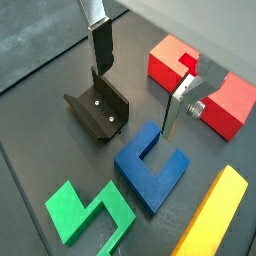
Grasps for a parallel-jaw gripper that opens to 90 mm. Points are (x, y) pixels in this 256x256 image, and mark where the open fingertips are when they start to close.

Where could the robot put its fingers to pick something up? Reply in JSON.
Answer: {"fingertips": [[127, 195], [149, 168]]}

